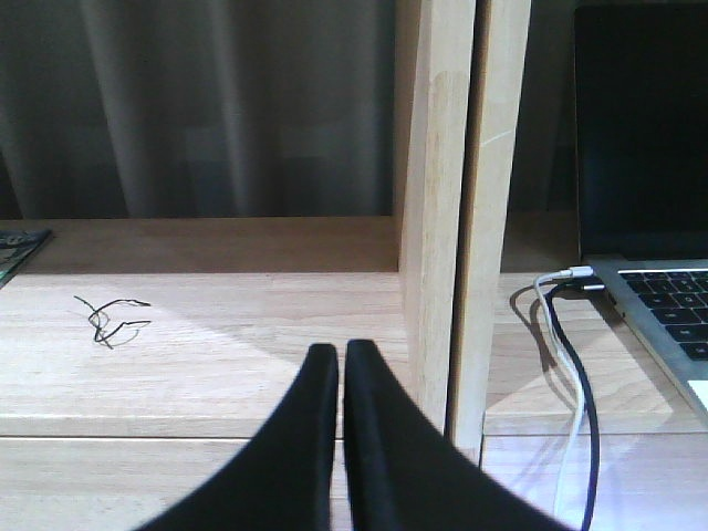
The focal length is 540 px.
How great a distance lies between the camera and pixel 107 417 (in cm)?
33.8

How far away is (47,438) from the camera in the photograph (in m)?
0.346

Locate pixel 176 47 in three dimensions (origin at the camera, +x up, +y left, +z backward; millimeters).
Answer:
(209, 176, -589)

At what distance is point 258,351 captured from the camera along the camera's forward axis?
0.390m

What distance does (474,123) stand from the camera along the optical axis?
25.9 centimetres

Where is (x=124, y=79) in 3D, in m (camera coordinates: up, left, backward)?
(0.177, 0.234, -0.596)

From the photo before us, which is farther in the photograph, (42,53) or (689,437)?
(42,53)

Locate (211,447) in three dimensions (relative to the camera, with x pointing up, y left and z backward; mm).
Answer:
(-129, 81, -345)

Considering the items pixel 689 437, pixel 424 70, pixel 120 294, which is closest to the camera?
pixel 424 70

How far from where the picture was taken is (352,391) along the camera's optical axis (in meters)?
0.096

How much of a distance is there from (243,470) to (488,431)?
0.300 m

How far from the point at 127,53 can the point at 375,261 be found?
349 millimetres

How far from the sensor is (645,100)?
0.471m

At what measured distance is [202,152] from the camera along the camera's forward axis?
2.100 ft

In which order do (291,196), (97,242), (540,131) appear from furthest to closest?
1. (291,196)
2. (540,131)
3. (97,242)

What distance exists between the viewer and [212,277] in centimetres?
48.6

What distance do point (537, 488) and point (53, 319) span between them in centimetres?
37.3

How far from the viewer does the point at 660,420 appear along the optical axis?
0.332 m

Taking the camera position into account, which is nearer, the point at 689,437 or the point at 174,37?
the point at 689,437

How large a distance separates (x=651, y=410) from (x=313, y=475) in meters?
0.332

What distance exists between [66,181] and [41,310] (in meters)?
0.271

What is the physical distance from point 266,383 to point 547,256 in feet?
0.960

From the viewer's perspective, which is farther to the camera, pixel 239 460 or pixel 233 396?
pixel 233 396
